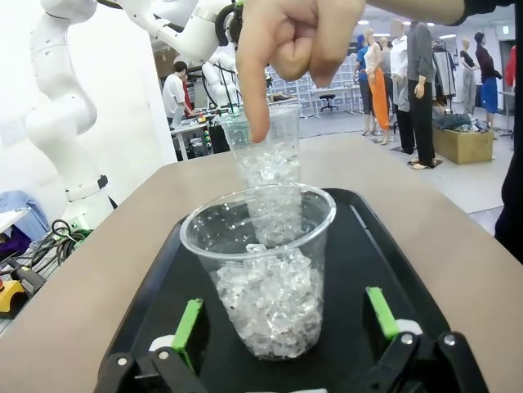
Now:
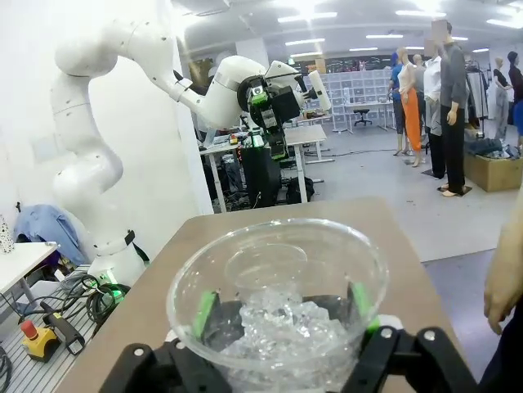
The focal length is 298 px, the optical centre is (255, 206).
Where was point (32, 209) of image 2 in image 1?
[0, 196]
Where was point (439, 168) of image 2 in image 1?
[408, 143]
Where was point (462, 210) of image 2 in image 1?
[433, 181]
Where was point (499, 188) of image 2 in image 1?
[470, 160]
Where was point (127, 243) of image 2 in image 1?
[100, 187]
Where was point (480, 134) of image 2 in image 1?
[448, 111]
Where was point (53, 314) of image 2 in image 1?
[21, 268]
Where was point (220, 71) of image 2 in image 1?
[199, 6]
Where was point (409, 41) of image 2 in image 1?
[375, 27]
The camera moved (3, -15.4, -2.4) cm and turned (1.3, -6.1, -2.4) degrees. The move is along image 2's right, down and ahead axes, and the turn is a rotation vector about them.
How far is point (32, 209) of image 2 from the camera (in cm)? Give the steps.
Same point in image 1: (0, 196)
Lens distortion: too large to triangulate
Depth by eye ≈ 212.8 cm
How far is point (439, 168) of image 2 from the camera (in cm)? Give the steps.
Same point in image 1: (408, 143)
Lens distortion: too large to triangulate
Depth by eye ≈ 320.8 cm
